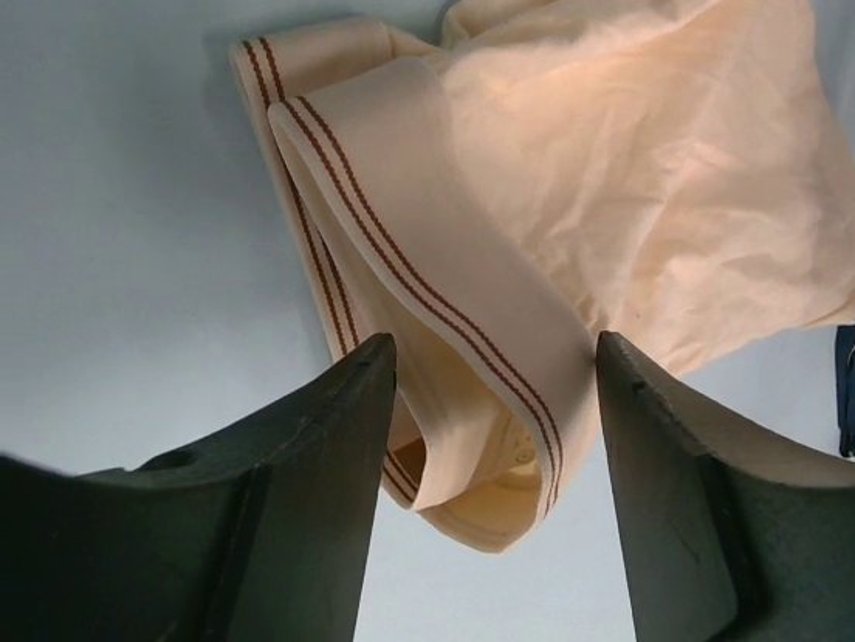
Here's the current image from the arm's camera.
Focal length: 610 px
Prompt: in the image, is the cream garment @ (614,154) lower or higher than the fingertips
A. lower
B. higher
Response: B.

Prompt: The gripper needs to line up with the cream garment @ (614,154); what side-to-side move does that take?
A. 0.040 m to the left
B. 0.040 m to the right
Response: B.

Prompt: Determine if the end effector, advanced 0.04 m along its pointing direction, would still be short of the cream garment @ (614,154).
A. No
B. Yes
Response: B.

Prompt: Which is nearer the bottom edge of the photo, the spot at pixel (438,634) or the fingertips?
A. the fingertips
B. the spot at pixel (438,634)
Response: B.

